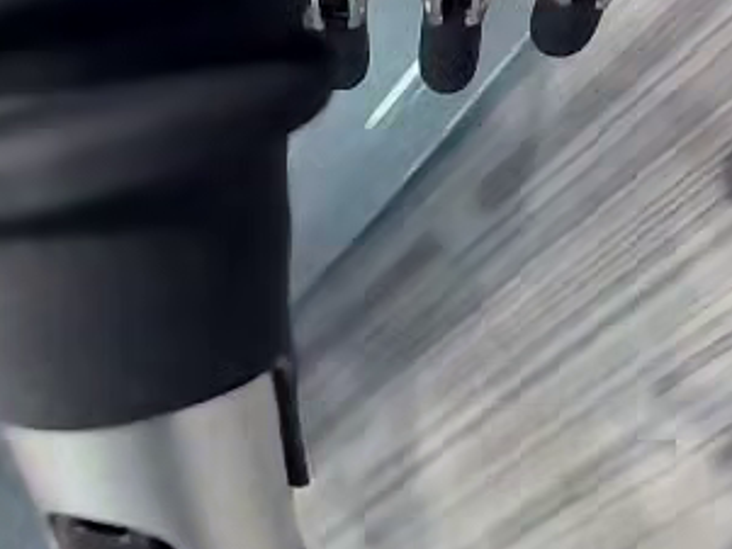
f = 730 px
How far into the scene is the point at (691, 431), counting from the camera? approx. 0.599m
Which is the closer of the two, the point at (147, 440) or the point at (361, 516)? the point at (147, 440)
Depth to the point at (480, 236), please. approx. 0.677m
Answer this for the image: the point at (677, 219) closer to the camera than the point at (120, 535)? nope
What's the distance from my viewpoint to the point at (198, 312)? approx. 0.070m
Find the distance between the point at (120, 535) and the point at (361, 516). approx. 0.700m
What is the Euclidean distance between the point at (691, 431) and the point at (677, 219)? approx. 0.171m
In the actual world, the point at (480, 236) is how far from the point at (198, 312)? approx. 0.621m
